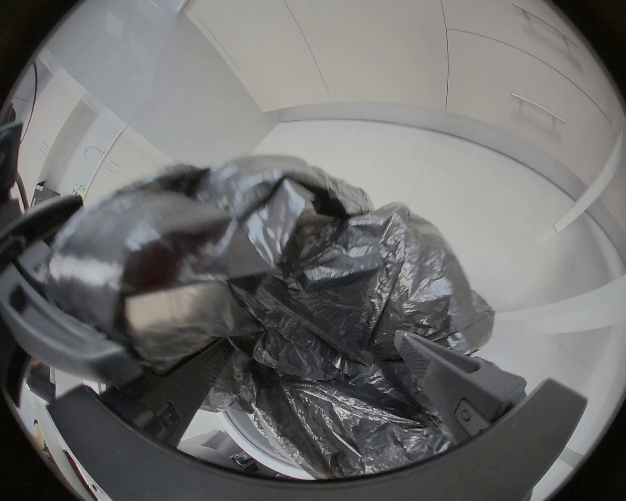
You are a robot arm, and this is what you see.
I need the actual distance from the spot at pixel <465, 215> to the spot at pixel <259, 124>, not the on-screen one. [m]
Somewhere around 0.927 meters.
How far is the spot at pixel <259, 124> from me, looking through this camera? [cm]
Roughly 71.1 centimeters from the viewpoint.
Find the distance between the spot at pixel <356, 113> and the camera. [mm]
524 millimeters or so.
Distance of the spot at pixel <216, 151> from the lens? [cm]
It's 63.0 centimeters away.
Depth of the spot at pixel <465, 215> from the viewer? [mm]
Estimated at 301 millimeters.
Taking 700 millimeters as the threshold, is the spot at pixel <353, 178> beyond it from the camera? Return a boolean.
False
